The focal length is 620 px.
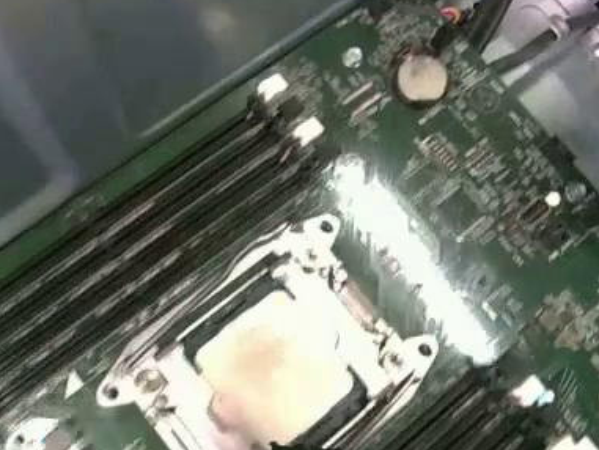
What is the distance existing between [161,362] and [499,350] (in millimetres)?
115

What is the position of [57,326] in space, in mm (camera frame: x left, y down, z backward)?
(78, 33, -197)

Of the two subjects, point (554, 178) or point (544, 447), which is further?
point (554, 178)

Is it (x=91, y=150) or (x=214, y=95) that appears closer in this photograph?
(x=91, y=150)

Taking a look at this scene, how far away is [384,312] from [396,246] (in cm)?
2.4

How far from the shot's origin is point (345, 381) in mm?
201

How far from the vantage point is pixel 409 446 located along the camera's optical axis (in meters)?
0.203

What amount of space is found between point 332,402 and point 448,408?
41mm

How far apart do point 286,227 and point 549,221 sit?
0.322 ft

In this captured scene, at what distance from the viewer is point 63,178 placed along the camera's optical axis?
21.0 centimetres

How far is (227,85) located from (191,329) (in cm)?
9.0

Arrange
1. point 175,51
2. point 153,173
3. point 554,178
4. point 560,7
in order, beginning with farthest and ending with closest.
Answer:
point 560,7, point 554,178, point 153,173, point 175,51

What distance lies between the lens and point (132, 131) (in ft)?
0.705

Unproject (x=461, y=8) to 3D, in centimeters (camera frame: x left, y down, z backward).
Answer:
(-6.5, -8.7, -25.3)

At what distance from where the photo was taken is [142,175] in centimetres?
21.3

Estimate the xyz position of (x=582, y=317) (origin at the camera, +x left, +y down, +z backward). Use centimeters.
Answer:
(-10.1, 3.3, -22.5)

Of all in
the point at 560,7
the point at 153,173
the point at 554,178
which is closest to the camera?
the point at 153,173

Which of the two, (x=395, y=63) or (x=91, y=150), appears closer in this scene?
(x=91, y=150)

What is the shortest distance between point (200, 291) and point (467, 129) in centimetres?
11.7

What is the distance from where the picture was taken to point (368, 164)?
227mm

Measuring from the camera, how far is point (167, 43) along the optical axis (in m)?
0.185

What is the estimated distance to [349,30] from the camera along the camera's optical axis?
23.9cm

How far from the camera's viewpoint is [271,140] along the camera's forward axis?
8.78 inches
